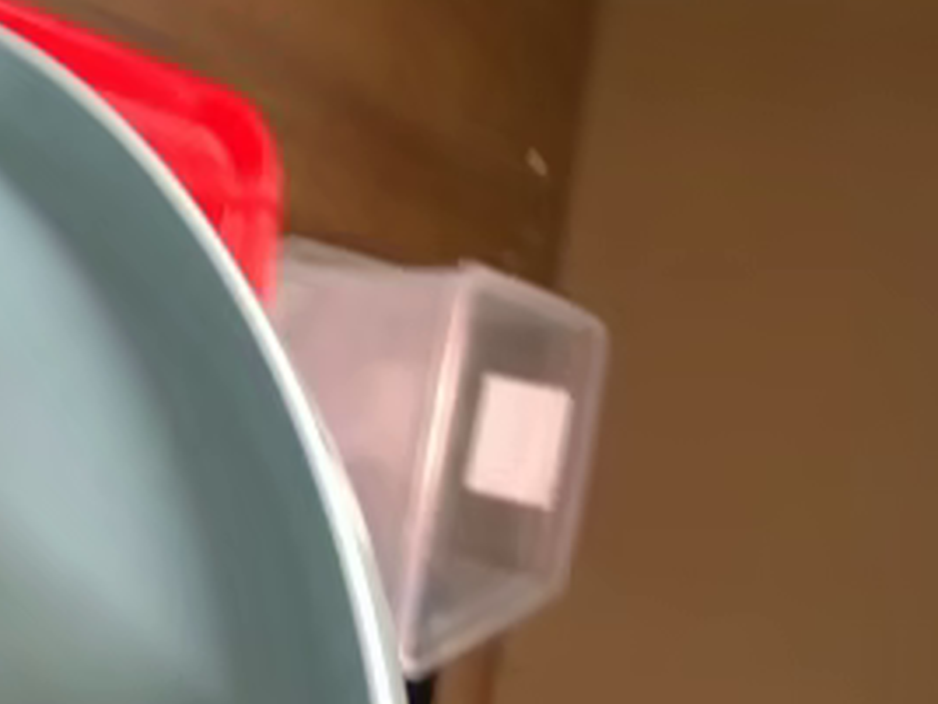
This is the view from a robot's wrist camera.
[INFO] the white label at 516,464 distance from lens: 75.5 cm
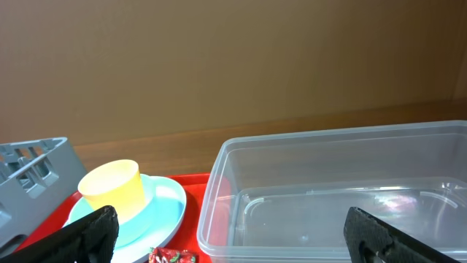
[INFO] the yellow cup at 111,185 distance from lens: 31.3 cm
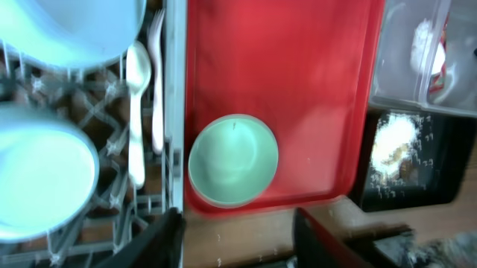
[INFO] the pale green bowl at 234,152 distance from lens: 35.1 cm
